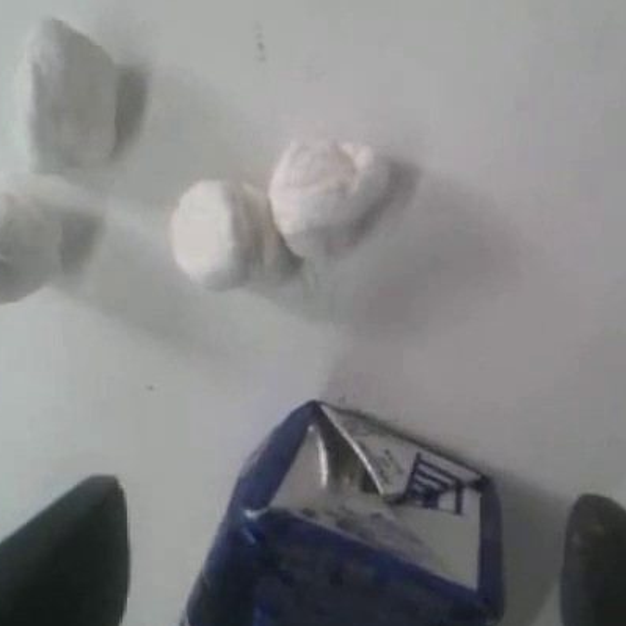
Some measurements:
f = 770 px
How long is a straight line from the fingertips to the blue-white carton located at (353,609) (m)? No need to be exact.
0.01 meters
